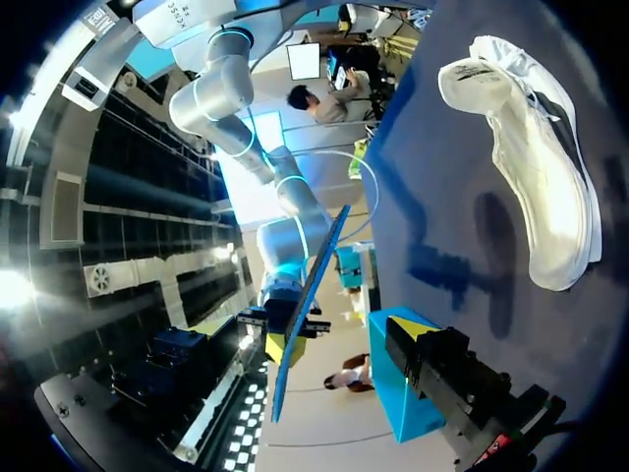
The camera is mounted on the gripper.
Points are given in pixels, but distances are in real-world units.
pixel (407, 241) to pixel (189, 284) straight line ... 5.18 m.
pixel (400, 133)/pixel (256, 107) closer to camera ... Pixel (400, 133).
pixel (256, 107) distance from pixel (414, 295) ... 2.57 m.
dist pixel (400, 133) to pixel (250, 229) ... 2.08 m.
